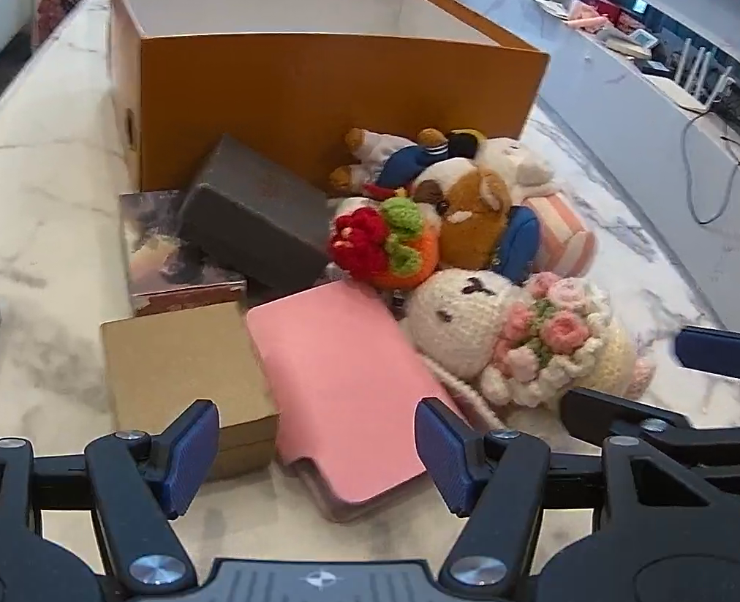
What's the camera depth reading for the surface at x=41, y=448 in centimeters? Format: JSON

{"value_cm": 20.3}

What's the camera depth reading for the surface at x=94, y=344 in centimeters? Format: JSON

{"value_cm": 25.0}

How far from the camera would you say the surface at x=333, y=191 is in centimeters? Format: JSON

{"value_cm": 36.3}

